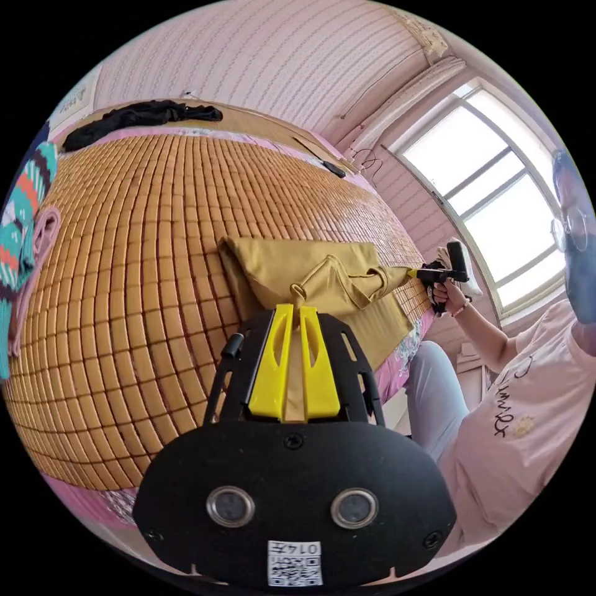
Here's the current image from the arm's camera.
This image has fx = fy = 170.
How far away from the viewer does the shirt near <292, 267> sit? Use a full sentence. As far as I can tell, the shirt near <292, 267> is 32.7 cm from the camera.
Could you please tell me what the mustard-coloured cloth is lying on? The brown tiled mat
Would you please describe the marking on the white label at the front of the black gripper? The label has a QR code with a short line of printed characters beside it.
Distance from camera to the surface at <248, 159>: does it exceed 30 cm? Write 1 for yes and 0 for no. 1
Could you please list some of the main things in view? Gripper, tiled mat, cloth, window, person
